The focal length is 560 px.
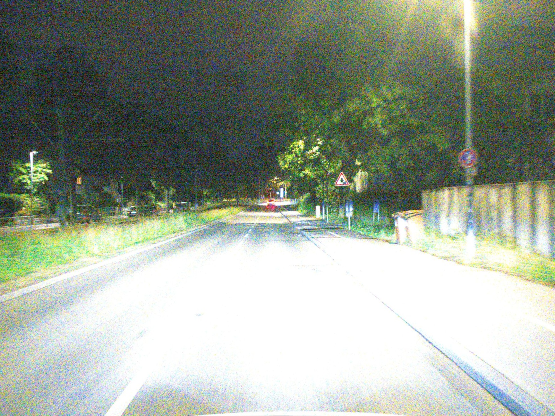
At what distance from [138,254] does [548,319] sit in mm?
13290

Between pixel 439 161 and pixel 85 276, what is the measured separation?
55.1 ft

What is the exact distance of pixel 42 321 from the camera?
24.0 ft

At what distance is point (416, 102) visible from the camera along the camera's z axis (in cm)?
2649

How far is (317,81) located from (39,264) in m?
16.7

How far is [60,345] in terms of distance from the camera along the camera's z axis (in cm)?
609

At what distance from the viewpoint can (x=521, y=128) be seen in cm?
2539

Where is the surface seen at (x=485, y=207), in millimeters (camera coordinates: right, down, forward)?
(5579, -6, 15033)

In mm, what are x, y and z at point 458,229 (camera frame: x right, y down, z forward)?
(5405, 605, 16714)

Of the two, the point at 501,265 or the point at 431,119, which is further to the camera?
the point at 431,119

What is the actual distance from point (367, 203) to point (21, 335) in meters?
39.4

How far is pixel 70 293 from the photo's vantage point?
9873 millimetres

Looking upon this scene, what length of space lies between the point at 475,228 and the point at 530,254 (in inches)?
176

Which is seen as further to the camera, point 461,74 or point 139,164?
point 139,164

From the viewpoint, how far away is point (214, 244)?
896 inches

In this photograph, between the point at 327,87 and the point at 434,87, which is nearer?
the point at 434,87

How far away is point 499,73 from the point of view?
2280 centimetres

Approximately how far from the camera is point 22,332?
6779 millimetres

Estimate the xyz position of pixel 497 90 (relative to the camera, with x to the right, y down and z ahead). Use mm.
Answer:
(8347, -4246, 21177)

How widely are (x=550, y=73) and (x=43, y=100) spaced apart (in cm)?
3339

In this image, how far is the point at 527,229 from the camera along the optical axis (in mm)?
11749

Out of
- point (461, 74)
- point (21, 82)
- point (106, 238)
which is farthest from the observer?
point (21, 82)

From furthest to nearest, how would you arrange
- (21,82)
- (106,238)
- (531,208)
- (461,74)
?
(21,82)
(461,74)
(106,238)
(531,208)
